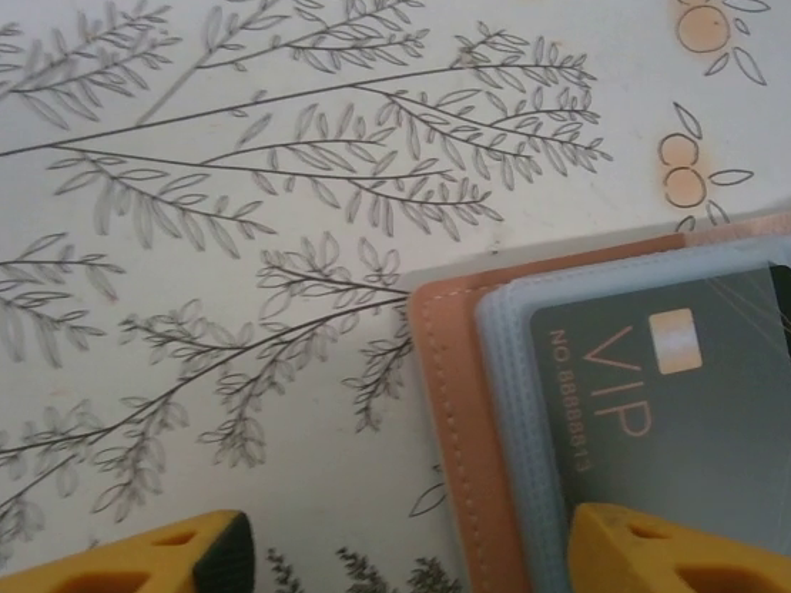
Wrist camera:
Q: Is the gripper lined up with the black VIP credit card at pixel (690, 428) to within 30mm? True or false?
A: false
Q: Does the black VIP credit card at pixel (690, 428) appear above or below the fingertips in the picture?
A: above
